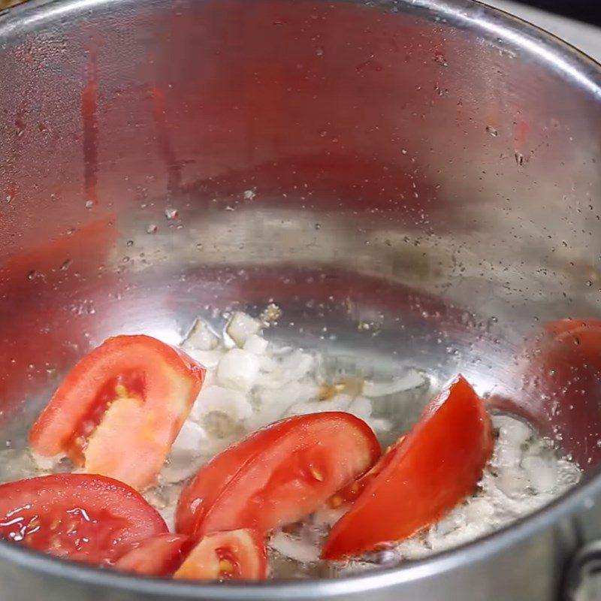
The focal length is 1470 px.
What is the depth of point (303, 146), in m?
0.45
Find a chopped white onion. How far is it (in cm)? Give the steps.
Pixel: (394, 385)
Edges: (363, 392), (425, 377)
Apparent span = sqrt((425 - 363)^2 + (392 - 377)^2) = 64 px
Real span: about 2.0 cm
Distance = focal length * real span / apparent span = 1470 * 2.0 / 64 = 45.9 cm
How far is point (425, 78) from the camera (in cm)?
42.5
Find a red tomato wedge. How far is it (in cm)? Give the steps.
Pixel: (278, 473)
Edges: (176, 520), (372, 433)
Apparent span = sqrt((372 - 176)^2 + (520 - 433)^2) = 214 px
Real span: about 5.7 cm
Distance = focal length * real span / apparent span = 1470 * 5.7 / 214 = 39.2 cm
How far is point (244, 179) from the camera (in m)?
0.46
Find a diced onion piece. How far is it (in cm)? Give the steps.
Pixel: (221, 403)
Edges: (194, 403), (252, 406)
Apparent span = sqrt((252 - 194)^2 + (406 - 403)^2) = 58 px
Real span: about 1.7 cm
Distance = focal length * real span / apparent span = 1470 * 1.7 / 58 = 43.1 cm
